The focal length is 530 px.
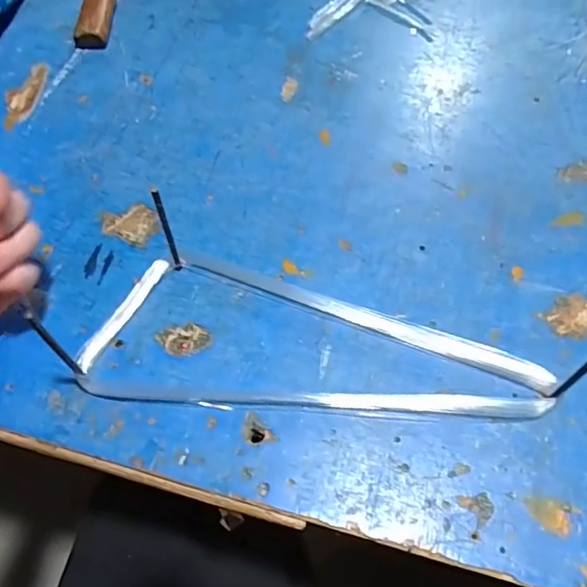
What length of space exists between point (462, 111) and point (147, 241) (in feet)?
0.84

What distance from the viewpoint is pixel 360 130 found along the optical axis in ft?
1.31

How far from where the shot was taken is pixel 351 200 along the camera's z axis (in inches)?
14.50

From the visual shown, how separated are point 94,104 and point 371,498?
0.34 m

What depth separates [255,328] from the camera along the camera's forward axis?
1.061 feet

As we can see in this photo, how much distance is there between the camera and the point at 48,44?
443 mm

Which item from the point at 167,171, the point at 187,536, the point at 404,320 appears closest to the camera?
the point at 404,320

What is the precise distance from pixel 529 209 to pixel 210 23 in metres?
0.30

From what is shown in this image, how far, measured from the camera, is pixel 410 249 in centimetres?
34.9

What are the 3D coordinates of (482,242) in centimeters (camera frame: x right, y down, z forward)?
(12.5, -3.3, 35.1)

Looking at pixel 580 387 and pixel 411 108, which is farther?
pixel 411 108

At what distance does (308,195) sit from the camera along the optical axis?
14.56 inches

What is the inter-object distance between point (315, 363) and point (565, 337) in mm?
152

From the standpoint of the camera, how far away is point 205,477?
0.931ft

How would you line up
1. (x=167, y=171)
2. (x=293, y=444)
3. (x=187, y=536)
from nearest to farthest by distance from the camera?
(x=293, y=444) < (x=167, y=171) < (x=187, y=536)

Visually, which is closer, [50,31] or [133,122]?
[133,122]

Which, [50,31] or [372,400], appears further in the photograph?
[50,31]

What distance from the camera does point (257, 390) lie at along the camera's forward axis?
12.06 inches

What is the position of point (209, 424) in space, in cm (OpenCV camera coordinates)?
(-4.7, 7.2, 29.6)

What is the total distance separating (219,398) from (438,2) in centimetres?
39.1

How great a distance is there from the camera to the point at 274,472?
0.28 m

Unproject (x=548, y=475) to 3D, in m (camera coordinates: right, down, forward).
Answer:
(0.135, 0.097, 0.283)

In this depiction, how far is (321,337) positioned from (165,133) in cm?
20.0
